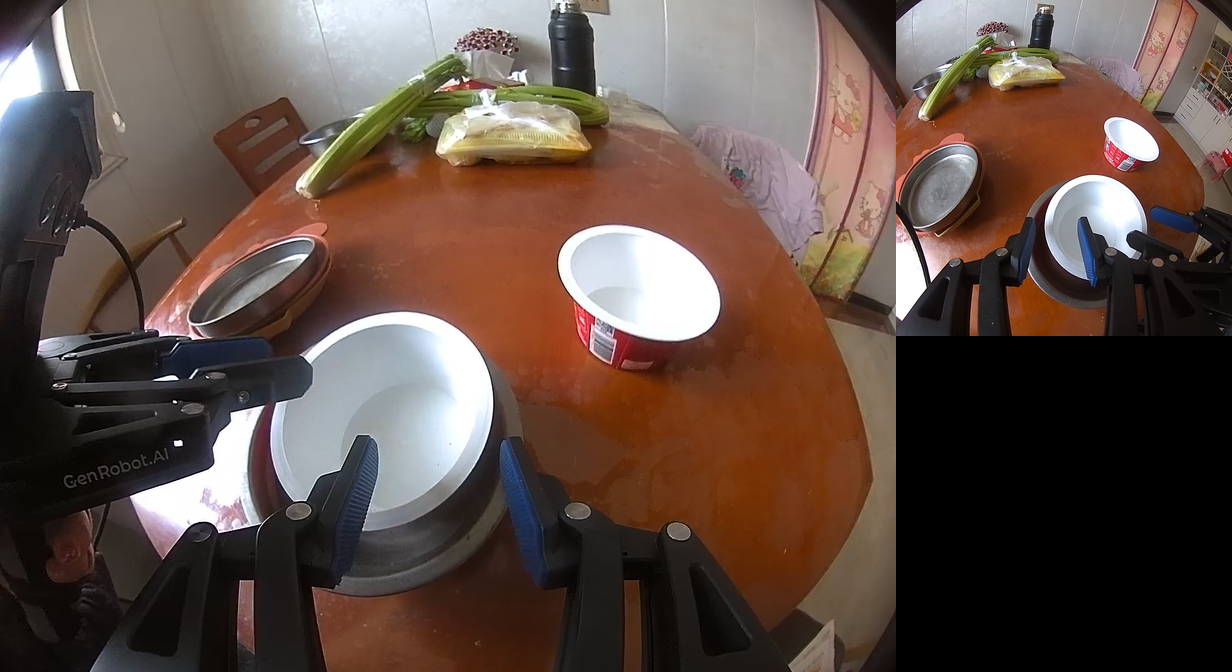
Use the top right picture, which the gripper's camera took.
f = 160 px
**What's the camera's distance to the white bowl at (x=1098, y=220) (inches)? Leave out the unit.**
7.0

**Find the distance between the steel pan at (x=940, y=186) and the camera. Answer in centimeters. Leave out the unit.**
16.8

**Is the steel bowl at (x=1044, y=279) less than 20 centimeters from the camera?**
Yes

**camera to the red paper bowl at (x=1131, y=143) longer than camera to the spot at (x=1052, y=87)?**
No

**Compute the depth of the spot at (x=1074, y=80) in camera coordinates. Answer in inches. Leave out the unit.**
19.8

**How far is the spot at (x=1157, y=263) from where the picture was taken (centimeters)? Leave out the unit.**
6.1

